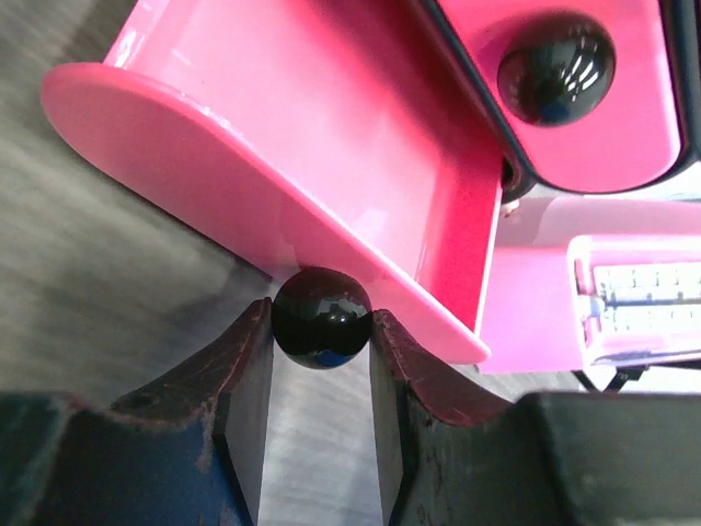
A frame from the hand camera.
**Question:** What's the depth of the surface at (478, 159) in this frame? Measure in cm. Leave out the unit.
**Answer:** 23.5

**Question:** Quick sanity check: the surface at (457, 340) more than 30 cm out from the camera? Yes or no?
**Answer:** No.

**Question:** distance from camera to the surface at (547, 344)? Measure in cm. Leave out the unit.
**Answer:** 28.3

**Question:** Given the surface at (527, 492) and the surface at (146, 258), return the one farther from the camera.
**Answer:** surface at (146, 258)

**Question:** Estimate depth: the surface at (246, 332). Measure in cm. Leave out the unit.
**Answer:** 11.5

